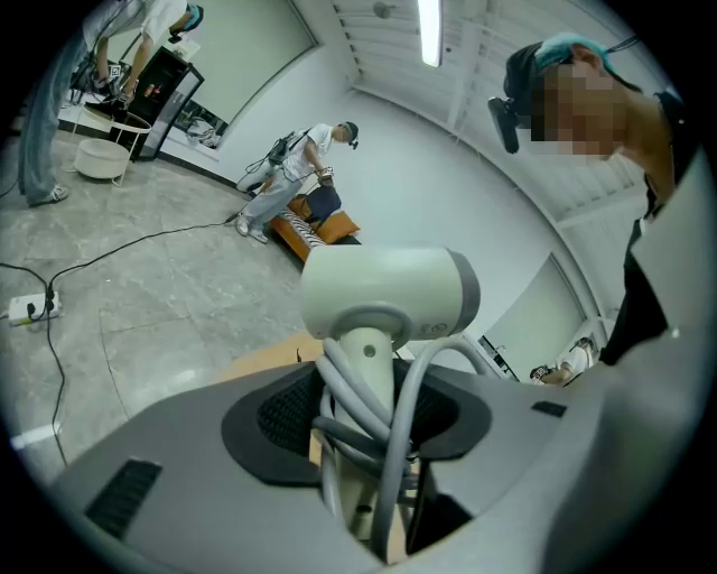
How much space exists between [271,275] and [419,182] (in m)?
2.03

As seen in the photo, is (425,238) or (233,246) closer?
(233,246)

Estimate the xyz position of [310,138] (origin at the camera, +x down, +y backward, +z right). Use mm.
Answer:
(-1262, -1201, -404)

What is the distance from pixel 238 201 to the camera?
6.293 feet

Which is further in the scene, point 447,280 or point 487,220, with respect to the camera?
point 487,220

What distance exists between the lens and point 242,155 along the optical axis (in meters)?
1.82

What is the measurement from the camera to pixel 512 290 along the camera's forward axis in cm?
168.4

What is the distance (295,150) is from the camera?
124.5 cm

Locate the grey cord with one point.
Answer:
[403, 416]

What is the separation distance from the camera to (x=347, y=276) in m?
0.11

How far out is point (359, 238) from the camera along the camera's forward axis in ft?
7.08

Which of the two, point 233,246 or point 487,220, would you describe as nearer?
point 233,246

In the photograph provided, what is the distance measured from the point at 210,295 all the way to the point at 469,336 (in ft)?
7.56

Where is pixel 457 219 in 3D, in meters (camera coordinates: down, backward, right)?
(-0.761, -1.824, 1.242)

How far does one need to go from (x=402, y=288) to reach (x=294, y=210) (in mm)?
2253

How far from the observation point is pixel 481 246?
1769mm

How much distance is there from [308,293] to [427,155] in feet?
8.55

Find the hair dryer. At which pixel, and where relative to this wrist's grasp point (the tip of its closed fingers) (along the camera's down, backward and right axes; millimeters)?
[387,293], offset (-46, 6, 11)

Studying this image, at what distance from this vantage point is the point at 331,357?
0.308 feet
